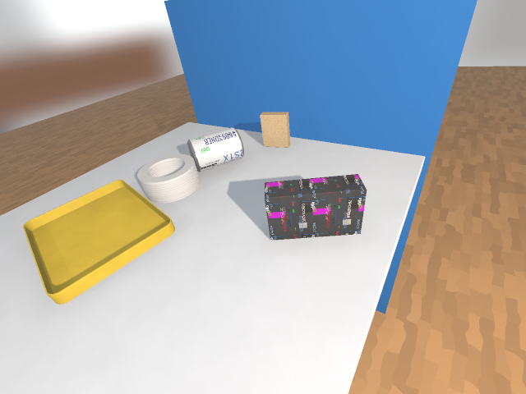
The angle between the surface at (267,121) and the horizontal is 90 degrees.
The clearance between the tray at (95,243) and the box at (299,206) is 6 inches.
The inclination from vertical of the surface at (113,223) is 90 degrees.
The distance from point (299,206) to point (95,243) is 14 inches.
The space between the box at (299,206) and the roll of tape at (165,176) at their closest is 8 inches.
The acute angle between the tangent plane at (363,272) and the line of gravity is 90 degrees.
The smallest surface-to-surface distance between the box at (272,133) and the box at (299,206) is 11 inches.
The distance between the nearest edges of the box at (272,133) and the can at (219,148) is 3 inches.
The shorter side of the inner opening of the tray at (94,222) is 7 inches.
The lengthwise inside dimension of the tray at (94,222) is 9 inches.
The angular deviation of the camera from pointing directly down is 54 degrees.
